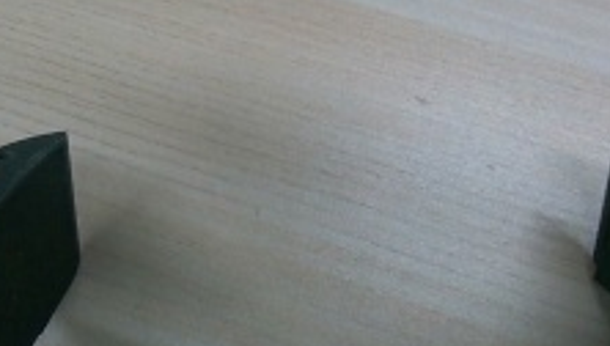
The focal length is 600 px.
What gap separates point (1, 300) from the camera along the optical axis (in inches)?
2.92

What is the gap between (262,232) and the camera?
13.9 centimetres

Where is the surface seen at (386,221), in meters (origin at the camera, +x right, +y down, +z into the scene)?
(0.019, 0.011, 0.142)

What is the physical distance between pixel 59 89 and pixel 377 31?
0.284 feet

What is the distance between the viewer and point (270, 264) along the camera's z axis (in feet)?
0.449

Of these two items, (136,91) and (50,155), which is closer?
(50,155)

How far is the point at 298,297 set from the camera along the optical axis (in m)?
0.134

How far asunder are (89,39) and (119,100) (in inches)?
0.87

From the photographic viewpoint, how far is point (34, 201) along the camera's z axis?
81 mm

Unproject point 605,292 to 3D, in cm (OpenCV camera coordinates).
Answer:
(6.6, 2.6, 13.6)

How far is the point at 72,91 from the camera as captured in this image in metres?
0.152

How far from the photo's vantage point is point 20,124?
14.8 centimetres

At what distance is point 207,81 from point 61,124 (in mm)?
39

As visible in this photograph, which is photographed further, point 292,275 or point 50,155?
point 292,275

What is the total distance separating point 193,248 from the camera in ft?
0.451

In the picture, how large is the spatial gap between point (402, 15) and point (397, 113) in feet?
0.105

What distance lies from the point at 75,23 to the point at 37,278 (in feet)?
0.326

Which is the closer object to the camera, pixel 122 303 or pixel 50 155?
pixel 50 155

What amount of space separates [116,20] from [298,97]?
0.056 metres

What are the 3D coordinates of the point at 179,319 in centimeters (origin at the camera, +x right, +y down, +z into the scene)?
(-2.7, 3.2, 13.1)

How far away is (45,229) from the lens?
8.4cm
